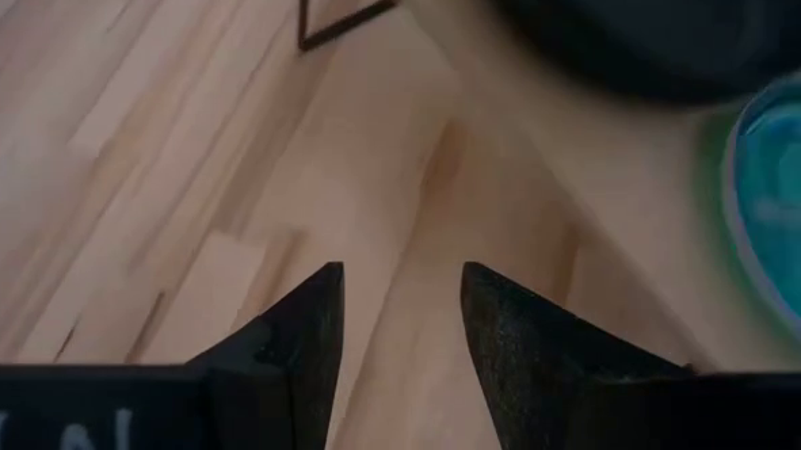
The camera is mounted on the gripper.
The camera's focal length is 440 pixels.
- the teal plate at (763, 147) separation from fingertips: 23.3 cm.
